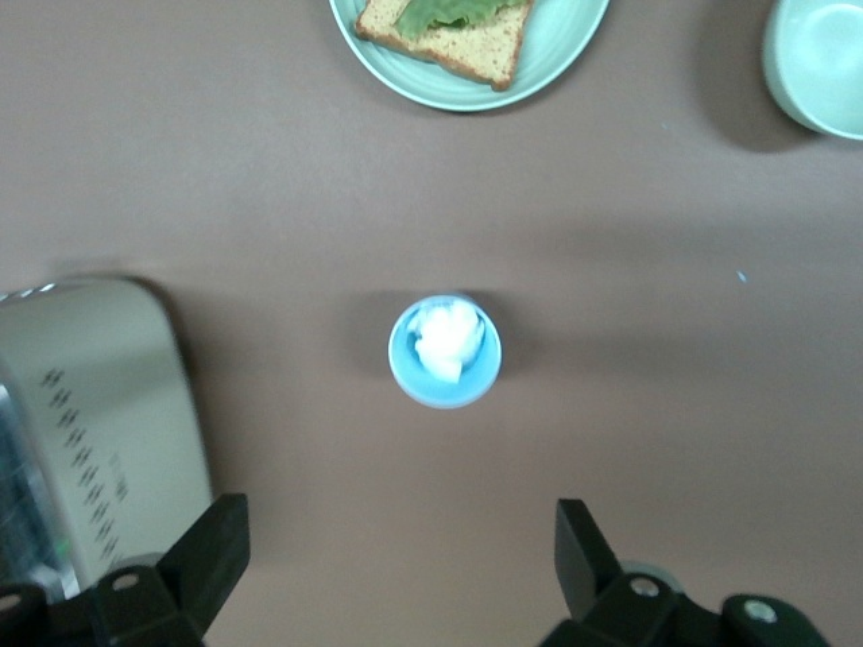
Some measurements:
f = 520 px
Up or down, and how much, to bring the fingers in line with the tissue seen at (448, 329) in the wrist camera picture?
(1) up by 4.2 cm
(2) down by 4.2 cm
1

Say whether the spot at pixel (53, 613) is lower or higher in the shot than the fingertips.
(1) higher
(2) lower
2

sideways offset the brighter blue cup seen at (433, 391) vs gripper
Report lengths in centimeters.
Right by 0.8 cm

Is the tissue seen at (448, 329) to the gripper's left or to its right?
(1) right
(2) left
1

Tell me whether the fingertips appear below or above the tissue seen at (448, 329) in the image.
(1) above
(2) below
2

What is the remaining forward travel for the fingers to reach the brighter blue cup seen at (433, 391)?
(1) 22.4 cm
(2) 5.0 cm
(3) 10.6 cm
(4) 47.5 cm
1

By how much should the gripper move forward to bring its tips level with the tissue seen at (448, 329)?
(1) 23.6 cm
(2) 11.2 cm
1

